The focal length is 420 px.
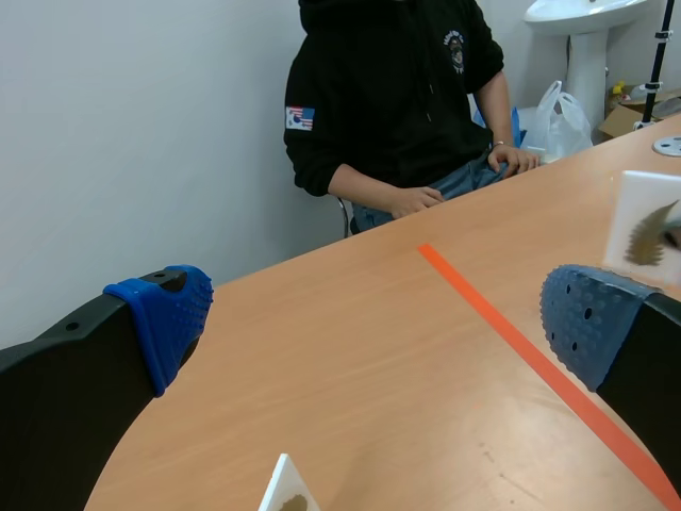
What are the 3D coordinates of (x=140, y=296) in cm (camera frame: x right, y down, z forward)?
(-4.2, 0.7, 8.7)

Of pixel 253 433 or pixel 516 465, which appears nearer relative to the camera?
pixel 516 465

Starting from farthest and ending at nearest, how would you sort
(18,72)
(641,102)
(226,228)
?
(641,102) → (226,228) → (18,72)

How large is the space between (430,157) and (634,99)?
174.8cm

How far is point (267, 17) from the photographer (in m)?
0.90

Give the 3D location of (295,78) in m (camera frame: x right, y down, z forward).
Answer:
(-0.108, -0.410, 0.920)

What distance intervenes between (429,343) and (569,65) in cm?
232.2

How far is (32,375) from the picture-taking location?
2.47 inches

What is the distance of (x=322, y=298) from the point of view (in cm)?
55.7

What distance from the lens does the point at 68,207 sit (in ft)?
2.61

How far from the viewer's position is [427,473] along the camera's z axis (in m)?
0.34

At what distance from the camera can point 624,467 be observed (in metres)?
0.31

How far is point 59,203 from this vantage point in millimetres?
784

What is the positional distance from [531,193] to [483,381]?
0.37 metres

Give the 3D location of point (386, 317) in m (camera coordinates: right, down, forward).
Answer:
(0.051, 0.065, 0.501)

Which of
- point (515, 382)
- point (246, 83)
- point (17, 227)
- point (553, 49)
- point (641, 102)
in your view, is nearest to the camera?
point (515, 382)

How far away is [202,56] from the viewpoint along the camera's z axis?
0.85m

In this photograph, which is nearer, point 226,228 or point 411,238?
point 411,238

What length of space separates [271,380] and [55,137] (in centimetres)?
63.7

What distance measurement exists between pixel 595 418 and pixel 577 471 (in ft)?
0.17

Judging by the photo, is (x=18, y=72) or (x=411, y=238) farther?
(x=18, y=72)

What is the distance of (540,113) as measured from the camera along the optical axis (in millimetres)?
1886

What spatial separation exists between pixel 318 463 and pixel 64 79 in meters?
0.78
